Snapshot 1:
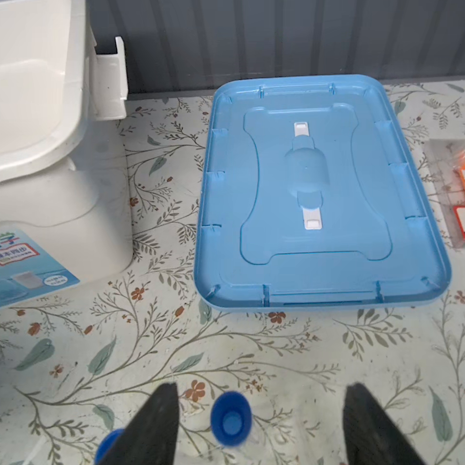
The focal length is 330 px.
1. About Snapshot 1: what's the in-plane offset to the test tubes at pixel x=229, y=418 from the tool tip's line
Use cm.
1.0 to the left, 2.4 down
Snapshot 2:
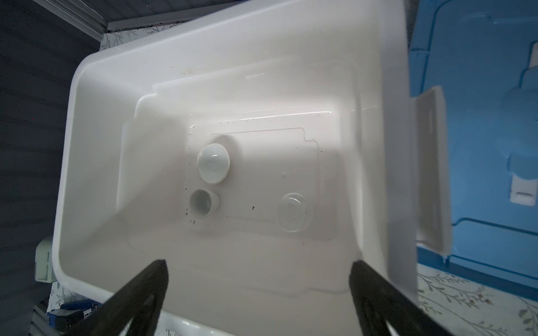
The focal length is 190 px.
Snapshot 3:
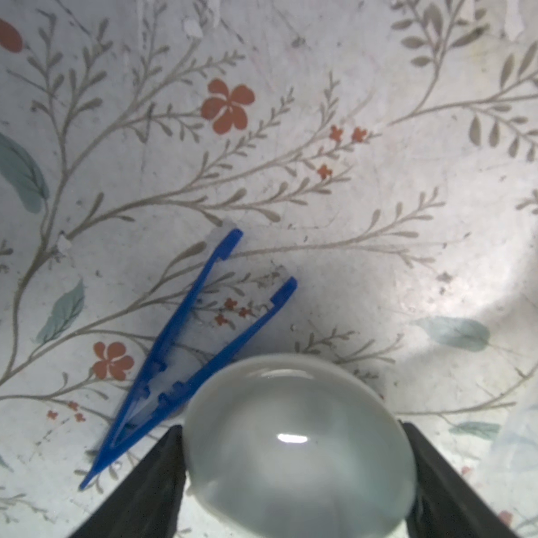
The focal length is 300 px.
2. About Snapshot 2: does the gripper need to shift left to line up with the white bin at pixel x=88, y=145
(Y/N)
Y
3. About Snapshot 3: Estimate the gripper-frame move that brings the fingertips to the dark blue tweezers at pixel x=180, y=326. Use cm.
3.5 to the left, 2.7 up, 2.0 forward
